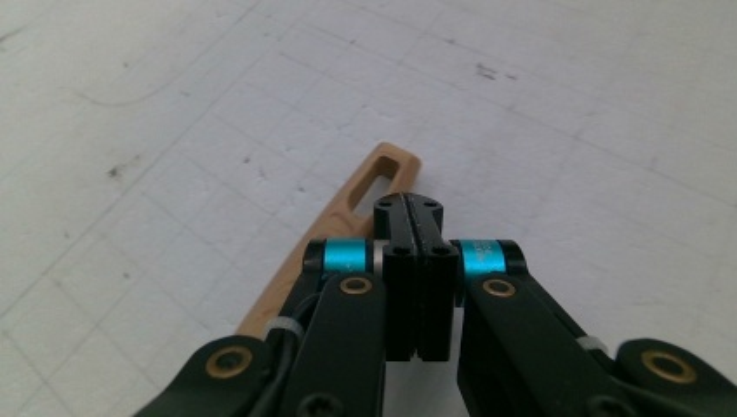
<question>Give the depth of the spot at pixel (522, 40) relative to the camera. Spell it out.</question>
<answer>fifteen centimetres</answer>
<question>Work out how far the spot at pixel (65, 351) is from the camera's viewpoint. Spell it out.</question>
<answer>eleven centimetres</answer>
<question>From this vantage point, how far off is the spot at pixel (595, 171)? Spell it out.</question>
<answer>twelve centimetres</answer>
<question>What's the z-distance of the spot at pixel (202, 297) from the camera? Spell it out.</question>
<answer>twelve centimetres</answer>
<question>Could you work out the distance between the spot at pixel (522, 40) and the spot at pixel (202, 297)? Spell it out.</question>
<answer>fifteen centimetres</answer>
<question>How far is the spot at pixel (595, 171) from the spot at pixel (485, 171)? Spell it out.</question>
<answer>three centimetres</answer>
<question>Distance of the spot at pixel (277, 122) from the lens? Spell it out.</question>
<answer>fourteen centimetres</answer>
